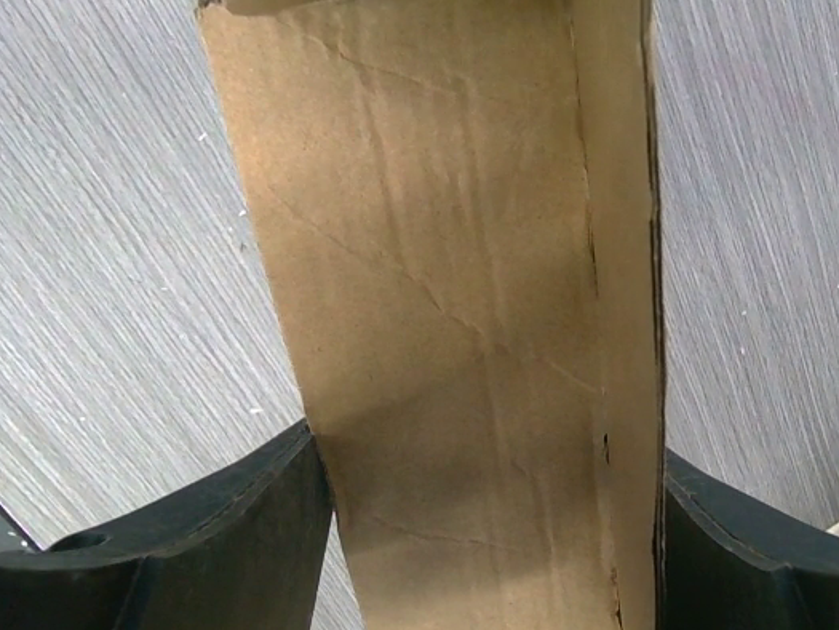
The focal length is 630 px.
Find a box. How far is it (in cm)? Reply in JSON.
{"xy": [453, 373], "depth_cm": 11.9}
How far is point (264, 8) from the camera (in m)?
0.095
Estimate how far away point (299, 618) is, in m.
0.114
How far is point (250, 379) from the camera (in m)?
0.301
